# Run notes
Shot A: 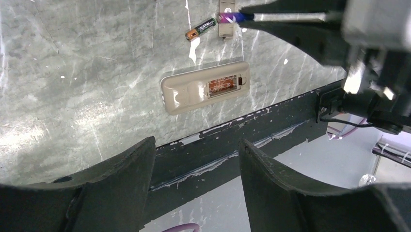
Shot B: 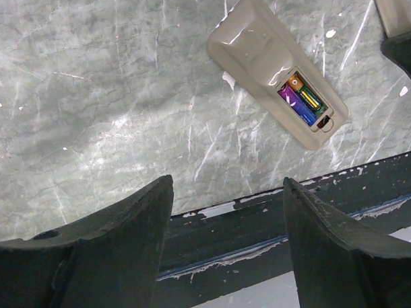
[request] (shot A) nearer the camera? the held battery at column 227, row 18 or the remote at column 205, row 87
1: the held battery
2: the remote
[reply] 1: the held battery
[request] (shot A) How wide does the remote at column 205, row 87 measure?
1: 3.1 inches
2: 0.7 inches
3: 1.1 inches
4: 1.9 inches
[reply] 4: 1.9 inches
